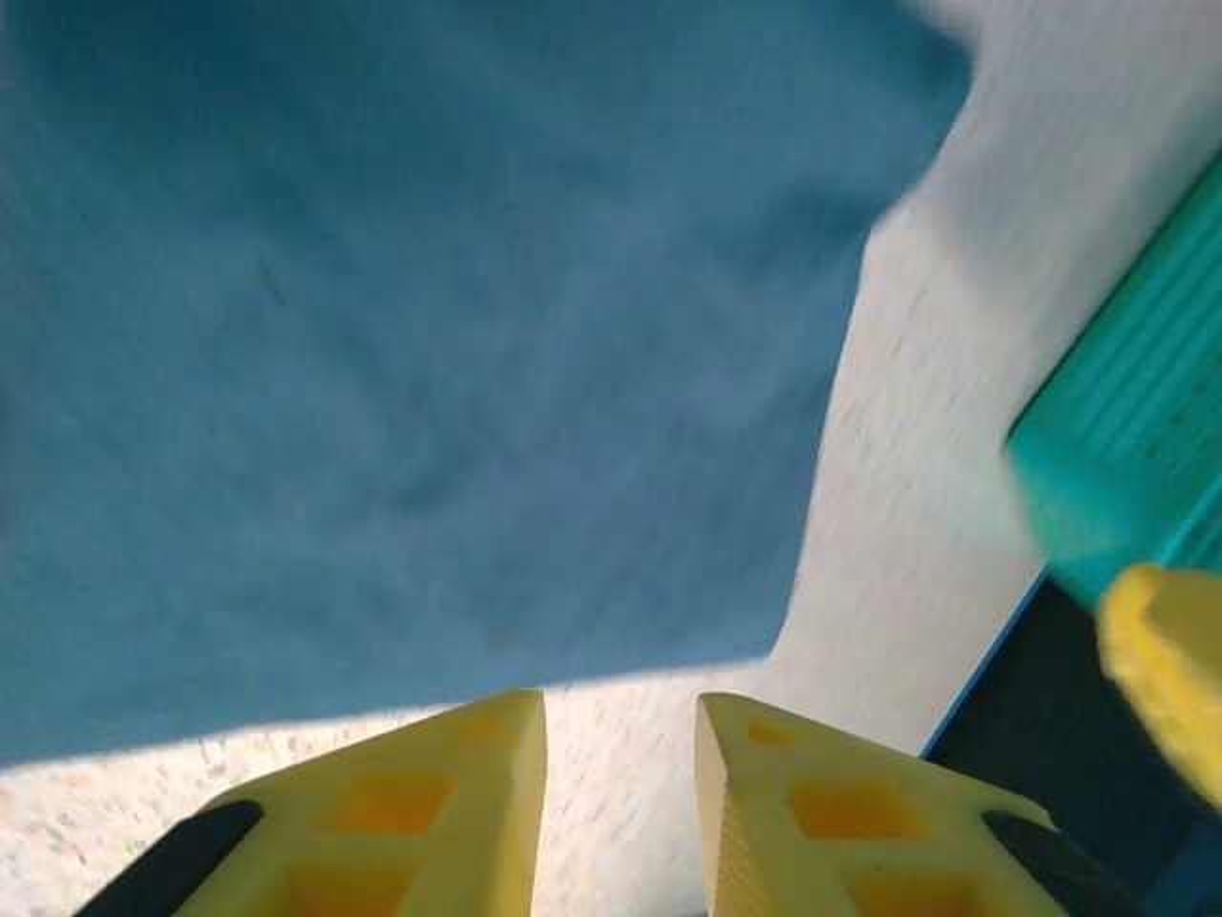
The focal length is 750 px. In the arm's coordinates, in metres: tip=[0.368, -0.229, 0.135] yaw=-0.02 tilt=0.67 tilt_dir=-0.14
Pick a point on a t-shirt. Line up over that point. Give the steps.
T-shirt: at (422, 325)
Where the gripper would land: (344, 433)
Gap right in the picture ≈ 0.021 m
Gap up in the picture ≈ 0.018 m
Picture right, in the arm's axes = (cos(yaw), sin(yaw)) = (cos(-0.02), sin(-0.02)) = (1.000, -0.020)
Picture up, in the arm's axes = (-sin(yaw), cos(yaw)) = (0.020, 1.000)
Move = gap right * picture right + gap up * picture up = 0.021 * (1.000, -0.020) + 0.018 * (0.020, 1.000) = (0.021, 0.018) m
Target = tip + move = (0.368, -0.229) + (0.021, 0.018) = (0.389, -0.211) m
Distance to move = sqrt(0.021^2 + 0.018^2) = 0.028 m
Already lined up (within 0.02 m)? 0.028 >= 0.02, so no
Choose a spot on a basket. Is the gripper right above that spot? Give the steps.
Basket: at (1127, 440)
Where the gripper would land: (344, 433)
Gap right in the picture ≈ 0.379 m
Gap up in the picture ≈ -0.117 m
Picture right, in the arm's axes = (cos(yaw), sin(yaw)) = (cos(-0.02), sin(-0.02)) = (1.000, -0.020)
Picture up, in the arm's axes = (-sin(yaw), cos(yaw)) = (0.020, 1.000)
Move = gap right * picture right + gap up * picture up = 0.379 * (1.000, -0.020) + (-0.117) * (0.020, 1.000) = (0.377, -0.125) m
Target = tip + move = (0.368, -0.229) + (0.377, -0.125) = (0.745, -0.354) m
Distance to move = sqrt(0.377^2 + (-0.125)^2) = 0.397 m
Lined up (within 0.02 m)? 0.397 >= 0.02, so no
